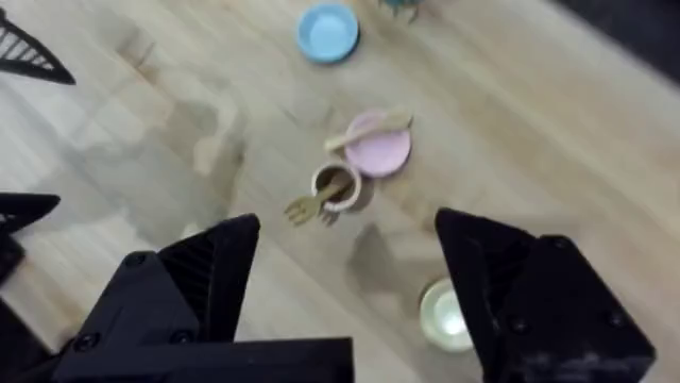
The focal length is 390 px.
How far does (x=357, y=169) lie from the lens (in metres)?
0.471

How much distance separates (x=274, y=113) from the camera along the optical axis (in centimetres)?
50.0

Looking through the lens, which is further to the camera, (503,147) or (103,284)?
(103,284)

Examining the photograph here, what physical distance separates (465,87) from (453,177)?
0.362 feet

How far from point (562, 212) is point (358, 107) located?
0.882 feet

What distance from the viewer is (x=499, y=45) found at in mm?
471

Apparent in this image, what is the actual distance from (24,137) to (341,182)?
0.459 meters

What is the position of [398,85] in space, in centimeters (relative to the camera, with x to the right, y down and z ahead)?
(6.7, -12.4, 48.2)

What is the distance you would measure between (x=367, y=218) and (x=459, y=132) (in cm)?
15.3

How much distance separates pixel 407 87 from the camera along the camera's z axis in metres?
0.481

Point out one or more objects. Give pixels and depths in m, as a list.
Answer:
- container (337, 183): 0.459 m
- pink plate (379, 151): 0.473 m

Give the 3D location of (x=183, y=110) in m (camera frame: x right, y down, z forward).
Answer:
(-0.215, -0.101, 0.518)

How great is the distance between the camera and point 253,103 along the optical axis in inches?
19.90

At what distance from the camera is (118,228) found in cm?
51.9

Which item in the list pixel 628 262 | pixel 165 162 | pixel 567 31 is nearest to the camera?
pixel 628 262

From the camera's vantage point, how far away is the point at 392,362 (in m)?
0.461

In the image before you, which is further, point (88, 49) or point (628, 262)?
point (88, 49)

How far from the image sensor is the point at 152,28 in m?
0.532
